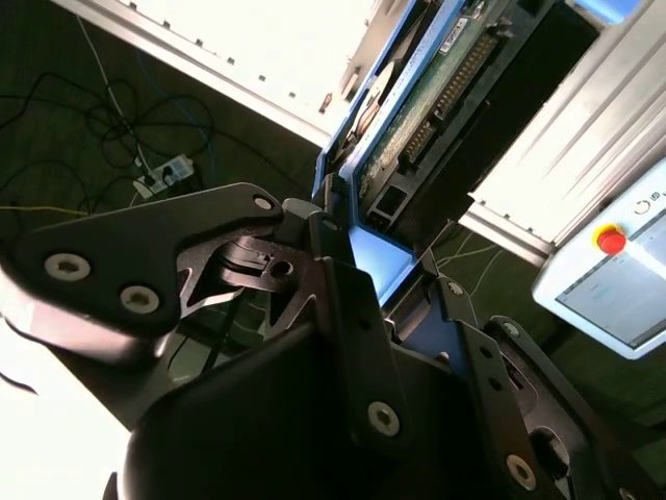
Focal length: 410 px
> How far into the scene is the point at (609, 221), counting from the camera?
49.9 cm
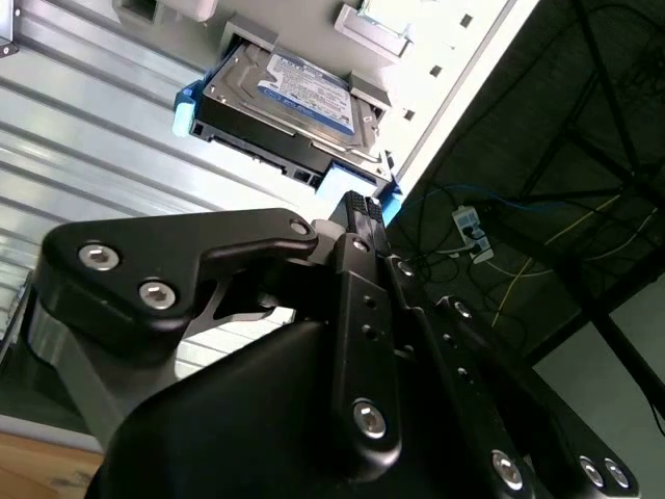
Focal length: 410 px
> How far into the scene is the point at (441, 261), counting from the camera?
147.9 cm
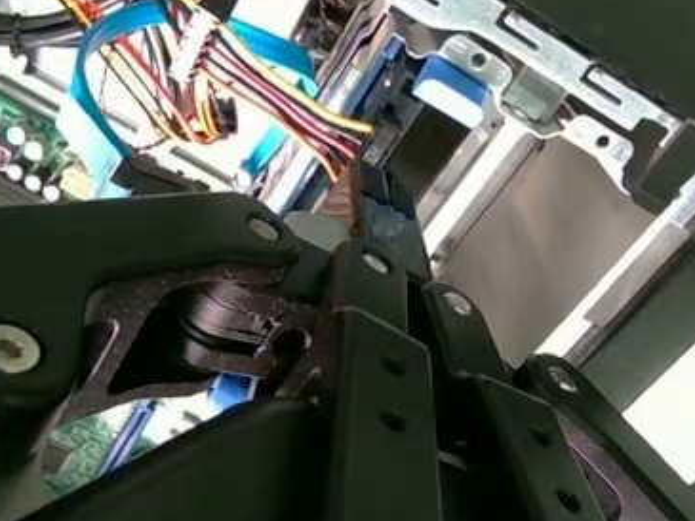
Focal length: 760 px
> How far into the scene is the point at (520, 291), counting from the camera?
27.7 cm
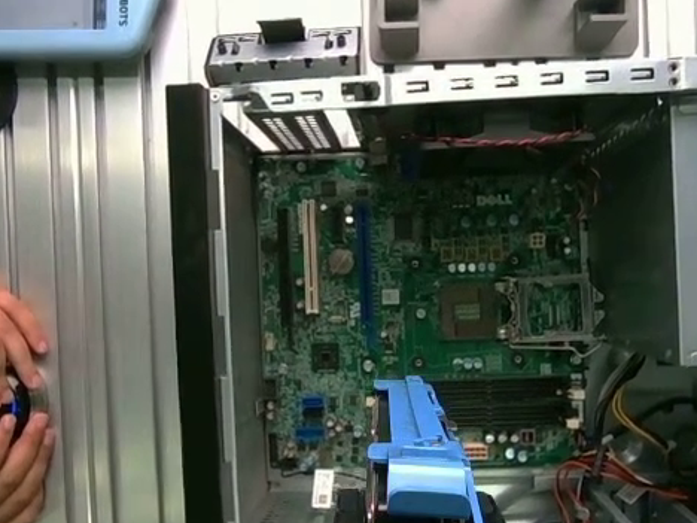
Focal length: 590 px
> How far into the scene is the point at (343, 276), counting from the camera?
44.9 cm
